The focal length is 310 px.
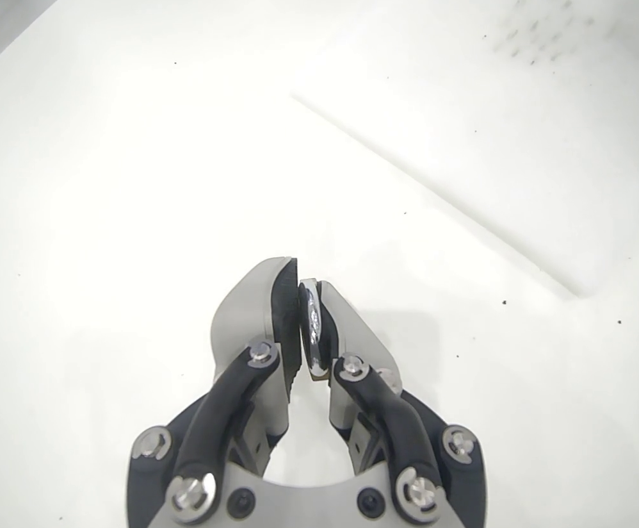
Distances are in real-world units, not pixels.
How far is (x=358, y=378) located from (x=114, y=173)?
0.701 ft

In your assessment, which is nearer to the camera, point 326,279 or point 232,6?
point 326,279

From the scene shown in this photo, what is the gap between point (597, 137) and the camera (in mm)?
163

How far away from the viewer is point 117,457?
0.164 metres

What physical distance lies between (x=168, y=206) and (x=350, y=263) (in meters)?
0.121

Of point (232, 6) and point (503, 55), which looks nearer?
point (503, 55)

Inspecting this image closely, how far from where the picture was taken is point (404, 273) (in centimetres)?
16.4

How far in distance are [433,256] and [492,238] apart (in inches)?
1.23

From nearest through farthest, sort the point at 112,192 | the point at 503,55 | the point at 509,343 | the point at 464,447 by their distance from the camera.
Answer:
1. the point at 464,447
2. the point at 509,343
3. the point at 503,55
4. the point at 112,192

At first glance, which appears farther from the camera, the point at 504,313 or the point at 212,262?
the point at 212,262

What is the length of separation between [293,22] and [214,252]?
159mm

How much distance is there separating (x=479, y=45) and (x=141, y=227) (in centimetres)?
23.1

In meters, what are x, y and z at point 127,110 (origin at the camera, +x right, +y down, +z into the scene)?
(-0.134, -0.107, 0.214)

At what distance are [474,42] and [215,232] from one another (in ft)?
0.618

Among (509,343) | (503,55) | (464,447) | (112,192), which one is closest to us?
(464,447)

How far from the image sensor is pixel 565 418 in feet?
0.456

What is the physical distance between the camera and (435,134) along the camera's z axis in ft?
0.578

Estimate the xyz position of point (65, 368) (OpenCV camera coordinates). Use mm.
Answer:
(-162, 65, 180)

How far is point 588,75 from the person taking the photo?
169 mm

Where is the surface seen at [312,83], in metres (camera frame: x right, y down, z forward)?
(-0.005, -0.110, 0.195)

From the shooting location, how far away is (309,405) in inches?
6.18

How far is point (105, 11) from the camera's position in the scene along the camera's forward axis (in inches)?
9.44

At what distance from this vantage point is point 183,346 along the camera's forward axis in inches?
6.81
